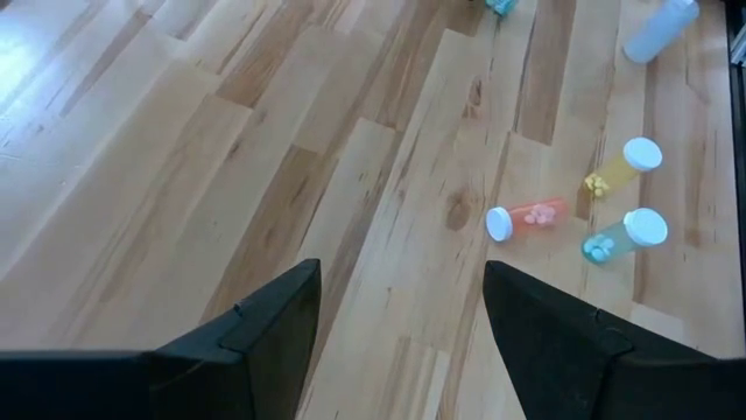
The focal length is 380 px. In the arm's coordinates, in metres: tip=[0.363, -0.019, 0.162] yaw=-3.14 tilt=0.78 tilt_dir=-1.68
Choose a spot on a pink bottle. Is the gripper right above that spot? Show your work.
Pink bottle: pixel (540, 215)
Spot straight below the gripper: (363, 341)
Offset right in the image ≈ 0.148 m
Offset up in the image ≈ 0.102 m
Image right, in the arm's axes = (cos(yaw), sin(yaw)) = (cos(-3.14), sin(-3.14)) = (-1.000, -0.002)
Image up, in the arm's axes = (-sin(yaw), cos(yaw)) = (0.002, -1.000)
Move = offset right * image right + offset up * image up = 0.148 * (-1.000, -0.002) + 0.102 * (0.002, -1.000) = (-0.148, -0.102) m
Target = tip + move = (0.363, -0.019) + (-0.148, -0.102) = (0.215, -0.121) m
Length of the move = sqrt((-0.148)^2 + (-0.102)^2) = 0.180 m
Lined up (within 0.02 m)? 0.180 >= 0.02, so no
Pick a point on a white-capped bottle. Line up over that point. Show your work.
White-capped bottle: pixel (644, 50)
Spot straight below the gripper: (363, 341)
Offset right in the image ≈ 0.293 m
Offset up in the image ≈ 0.293 m
Image right, in the arm's axes = (cos(yaw), sin(yaw)) = (cos(-3.14), sin(-3.14)) = (-1.000, -0.002)
Image up, in the arm's axes = (-sin(yaw), cos(yaw)) = (0.002, -1.000)
Move = offset right * image right + offset up * image up = 0.293 * (-1.000, -0.002) + 0.293 * (0.002, -1.000) = (-0.292, -0.294) m
Target = tip + move = (0.363, -0.019) + (-0.292, -0.294) = (0.071, -0.313) m
Length of the move = sqrt((-0.292)^2 + (-0.294)^2) = 0.414 m
Lined up before the move (within 0.02 m)? 0.414 >= 0.02, so no
